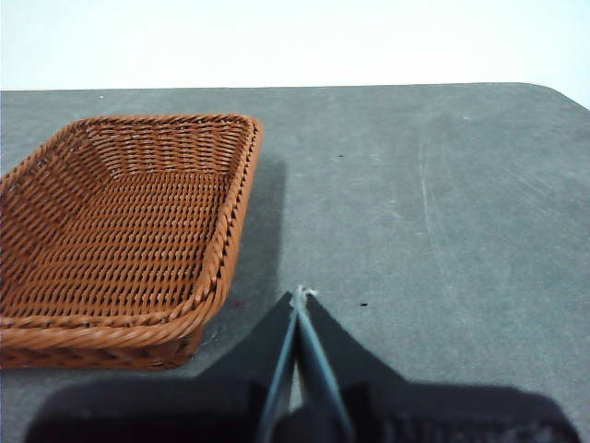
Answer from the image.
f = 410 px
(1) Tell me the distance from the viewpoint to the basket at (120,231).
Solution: ~34.7 centimeters
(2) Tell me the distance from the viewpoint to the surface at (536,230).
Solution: ~36.4 centimeters
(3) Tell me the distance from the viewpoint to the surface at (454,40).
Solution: ~67.9 centimeters
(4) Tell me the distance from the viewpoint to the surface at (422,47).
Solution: ~68.6 centimeters
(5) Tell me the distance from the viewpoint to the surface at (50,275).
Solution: ~30.1 centimeters
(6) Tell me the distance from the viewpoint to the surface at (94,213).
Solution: ~36.9 centimeters
